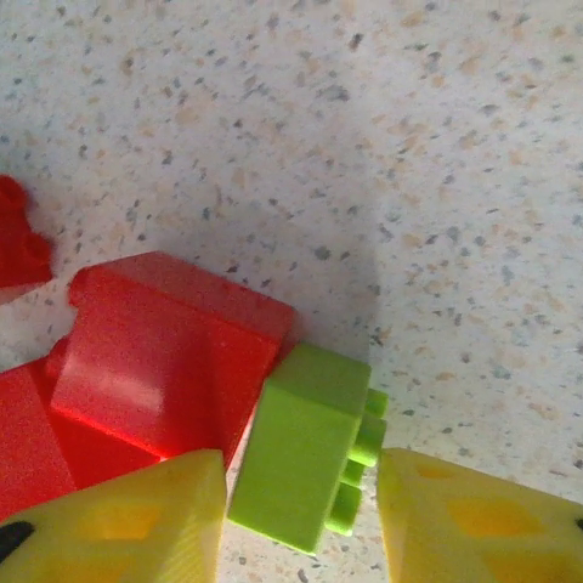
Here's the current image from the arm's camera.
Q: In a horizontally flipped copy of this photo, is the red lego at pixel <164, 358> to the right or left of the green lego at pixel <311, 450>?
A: right
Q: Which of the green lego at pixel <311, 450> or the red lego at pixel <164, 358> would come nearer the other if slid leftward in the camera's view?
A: the green lego
